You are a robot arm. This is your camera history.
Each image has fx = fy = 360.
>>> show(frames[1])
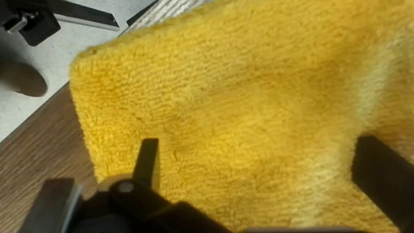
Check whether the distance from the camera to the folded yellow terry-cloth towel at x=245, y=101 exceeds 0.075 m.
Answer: yes
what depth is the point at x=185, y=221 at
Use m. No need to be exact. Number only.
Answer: 0.09
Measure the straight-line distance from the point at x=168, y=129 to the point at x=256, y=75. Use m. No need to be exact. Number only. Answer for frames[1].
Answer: 0.05
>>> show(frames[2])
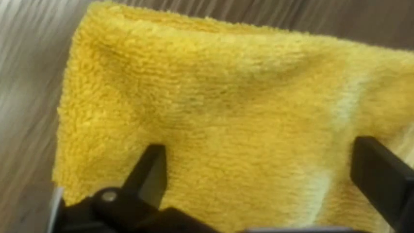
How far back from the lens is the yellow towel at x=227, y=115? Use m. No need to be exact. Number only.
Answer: 0.15
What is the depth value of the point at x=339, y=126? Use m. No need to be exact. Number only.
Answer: 0.16
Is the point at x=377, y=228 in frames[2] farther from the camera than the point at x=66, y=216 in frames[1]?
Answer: yes
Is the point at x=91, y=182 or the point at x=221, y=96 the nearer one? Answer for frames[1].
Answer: point at x=221, y=96
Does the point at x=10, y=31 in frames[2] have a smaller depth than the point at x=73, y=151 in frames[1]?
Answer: yes
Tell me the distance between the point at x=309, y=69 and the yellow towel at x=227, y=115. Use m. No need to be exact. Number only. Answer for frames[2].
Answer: 0.04
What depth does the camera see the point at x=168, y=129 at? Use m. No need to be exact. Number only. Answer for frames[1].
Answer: 0.17
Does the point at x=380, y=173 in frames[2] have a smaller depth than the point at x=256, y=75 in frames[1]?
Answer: yes
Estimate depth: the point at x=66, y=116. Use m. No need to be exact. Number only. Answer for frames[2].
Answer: 0.15
